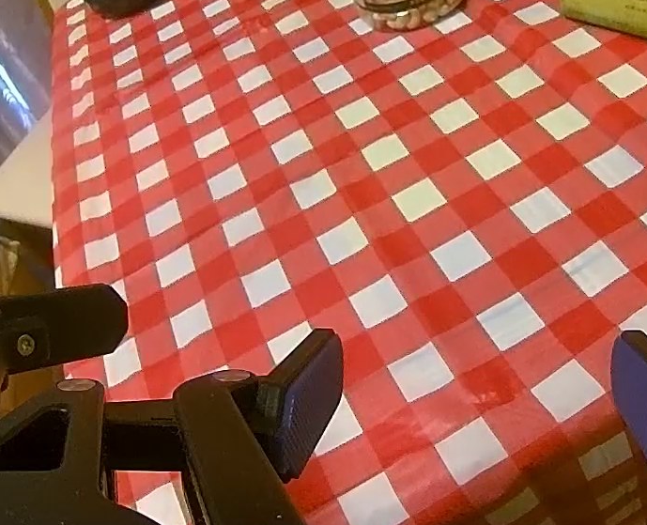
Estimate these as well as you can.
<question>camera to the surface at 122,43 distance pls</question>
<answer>Somewhere near 72.3 centimetres.</answer>
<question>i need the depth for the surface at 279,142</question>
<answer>I'd say 52.3 centimetres.</answer>
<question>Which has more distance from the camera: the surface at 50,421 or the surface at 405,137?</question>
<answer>I'd go with the surface at 405,137.</answer>
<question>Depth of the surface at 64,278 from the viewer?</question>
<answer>About 51.3 centimetres.</answer>
